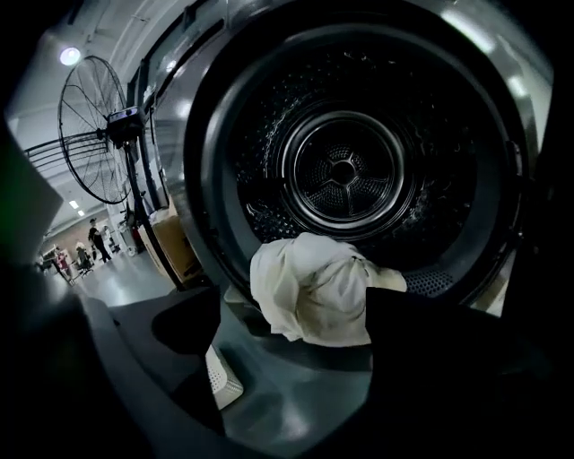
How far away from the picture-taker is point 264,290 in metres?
0.17

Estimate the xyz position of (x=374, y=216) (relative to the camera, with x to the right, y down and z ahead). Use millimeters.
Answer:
(347, -32, 502)

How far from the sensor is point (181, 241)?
815 millimetres

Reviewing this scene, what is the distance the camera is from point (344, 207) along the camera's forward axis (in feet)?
1.83

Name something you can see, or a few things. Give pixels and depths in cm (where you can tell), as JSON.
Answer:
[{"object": "tall fan", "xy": [94, 131]}, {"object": "drum", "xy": [345, 170], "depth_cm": 50.8}]

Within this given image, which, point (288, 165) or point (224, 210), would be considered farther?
point (288, 165)

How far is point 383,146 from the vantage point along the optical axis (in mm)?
413

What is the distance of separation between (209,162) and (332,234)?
21.14 inches

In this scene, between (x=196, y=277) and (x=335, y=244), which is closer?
(x=335, y=244)

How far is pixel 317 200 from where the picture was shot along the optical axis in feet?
1.94

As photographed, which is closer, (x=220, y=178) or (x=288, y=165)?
(x=220, y=178)

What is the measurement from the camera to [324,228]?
0.59 m

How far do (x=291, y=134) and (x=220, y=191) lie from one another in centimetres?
44.7

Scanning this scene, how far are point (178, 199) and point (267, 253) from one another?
168 millimetres

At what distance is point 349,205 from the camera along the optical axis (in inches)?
21.64

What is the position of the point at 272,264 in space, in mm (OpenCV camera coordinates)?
(-24, 56, 180)

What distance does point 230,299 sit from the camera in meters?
0.26

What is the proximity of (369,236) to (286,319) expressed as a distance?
525mm
